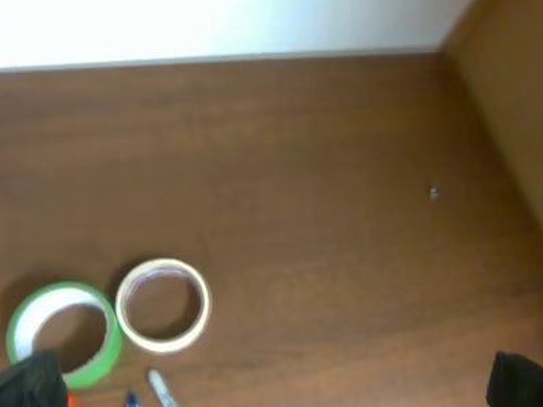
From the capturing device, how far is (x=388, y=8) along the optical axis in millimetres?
637

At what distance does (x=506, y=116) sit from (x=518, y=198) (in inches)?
4.91

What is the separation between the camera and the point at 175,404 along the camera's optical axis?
1.372 ft

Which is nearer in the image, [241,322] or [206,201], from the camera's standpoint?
[241,322]

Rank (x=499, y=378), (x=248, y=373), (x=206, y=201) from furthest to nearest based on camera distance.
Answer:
1. (x=206, y=201)
2. (x=248, y=373)
3. (x=499, y=378)

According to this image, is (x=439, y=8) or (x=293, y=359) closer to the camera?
(x=293, y=359)

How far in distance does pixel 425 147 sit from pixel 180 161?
1.129 feet

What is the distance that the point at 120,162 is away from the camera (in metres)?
0.537

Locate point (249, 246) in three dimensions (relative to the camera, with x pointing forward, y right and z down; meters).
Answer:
(0.517, -0.025, 0.050)

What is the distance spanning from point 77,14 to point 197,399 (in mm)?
448

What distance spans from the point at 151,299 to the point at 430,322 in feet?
1.038

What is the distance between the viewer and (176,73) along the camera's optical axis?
616 millimetres

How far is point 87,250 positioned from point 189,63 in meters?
0.298

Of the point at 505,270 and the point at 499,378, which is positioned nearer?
the point at 499,378

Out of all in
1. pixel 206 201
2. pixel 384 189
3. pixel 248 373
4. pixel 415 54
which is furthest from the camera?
pixel 415 54

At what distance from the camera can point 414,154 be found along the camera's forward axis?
0.626 meters

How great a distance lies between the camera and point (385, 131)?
2.090 ft

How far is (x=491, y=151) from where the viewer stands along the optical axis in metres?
0.657

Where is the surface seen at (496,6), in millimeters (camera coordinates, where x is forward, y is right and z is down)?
(645, 331, -289)

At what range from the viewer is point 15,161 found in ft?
1.687

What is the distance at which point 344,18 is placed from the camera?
0.633m

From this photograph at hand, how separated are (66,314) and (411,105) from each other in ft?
1.769

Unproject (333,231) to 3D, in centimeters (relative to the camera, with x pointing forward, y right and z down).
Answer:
(54.5, 7.6, 3.5)
